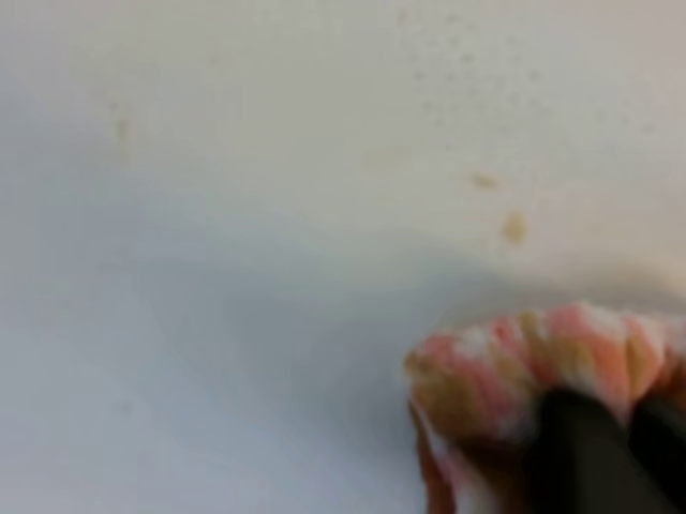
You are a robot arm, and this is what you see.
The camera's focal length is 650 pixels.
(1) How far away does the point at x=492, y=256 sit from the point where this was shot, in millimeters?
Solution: Approximately 129 mm.
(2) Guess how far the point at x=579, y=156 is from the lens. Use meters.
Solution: The depth is 0.129 m.
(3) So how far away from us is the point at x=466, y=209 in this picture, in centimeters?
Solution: About 12.9 cm from the camera.
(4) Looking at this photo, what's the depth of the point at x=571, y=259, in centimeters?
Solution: 12.9 cm.
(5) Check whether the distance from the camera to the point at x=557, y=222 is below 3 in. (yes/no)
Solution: no
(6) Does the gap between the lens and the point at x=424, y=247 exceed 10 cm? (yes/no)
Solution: yes
